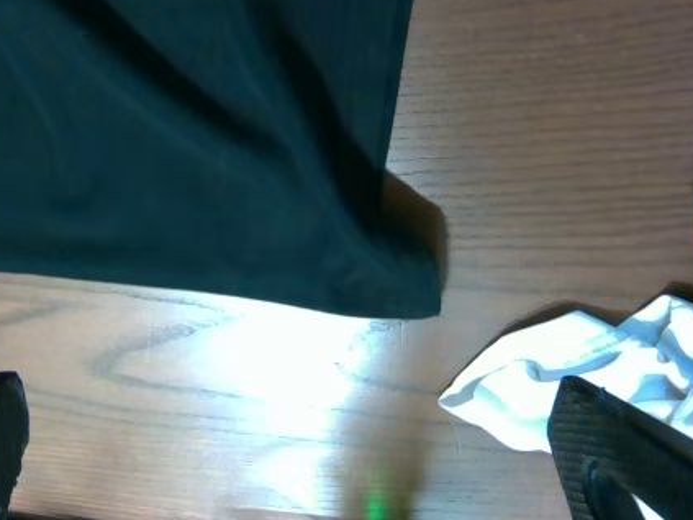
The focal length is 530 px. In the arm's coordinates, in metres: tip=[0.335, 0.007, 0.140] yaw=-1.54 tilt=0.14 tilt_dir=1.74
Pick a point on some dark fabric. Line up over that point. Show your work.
Dark fabric: at (79, 102)
Going straight down, the gripper lands at: (339, 152)
Offset right in the image ≈ -0.120 m
Offset up in the image ≈ 0.017 m
Image right, in the arm's axes = (cos(yaw), sin(yaw)) = (cos(-1.54), sin(-1.54)) = (0.031, -1.000)
Image up, in the arm's axes = (-sin(yaw), cos(yaw)) = (1.000, 0.031)
Move = offset right × image right + offset up × image up = -0.120 × (0.031, -1.000) + 0.017 × (1.000, 0.031) = (0.013, 0.121) m
Goal = tip + move = (0.335, 0.007) + (0.013, 0.121) = (0.348, 0.128) m
Length of the move = √(0.013² + 0.121²) = 0.122 m
Lined up before the move (within 0.02 m)? 0.122 ≥ 0.02, so no
